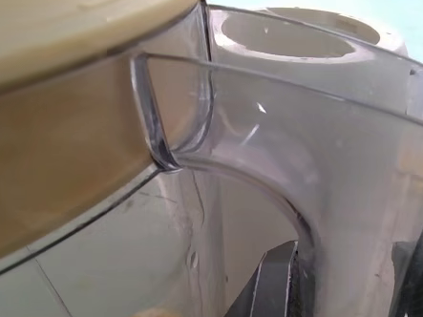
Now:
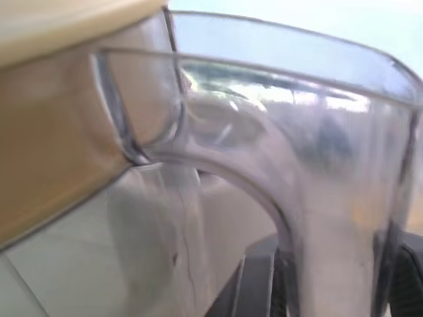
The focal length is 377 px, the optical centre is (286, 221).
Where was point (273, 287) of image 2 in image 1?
on the gripper
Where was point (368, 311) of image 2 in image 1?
on the gripper
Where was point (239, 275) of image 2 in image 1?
on the gripper
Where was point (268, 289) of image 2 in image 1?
on the gripper
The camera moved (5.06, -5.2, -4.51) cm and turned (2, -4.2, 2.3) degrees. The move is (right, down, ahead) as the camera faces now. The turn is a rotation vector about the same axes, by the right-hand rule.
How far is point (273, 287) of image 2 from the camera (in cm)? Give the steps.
Match in image 1: it moves with the camera, so can't triangulate
Depth ≈ 7.2 cm
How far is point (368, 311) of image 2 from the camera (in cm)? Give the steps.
Match in image 1: it moves with the camera, so can't triangulate
Depth ≈ 7.8 cm
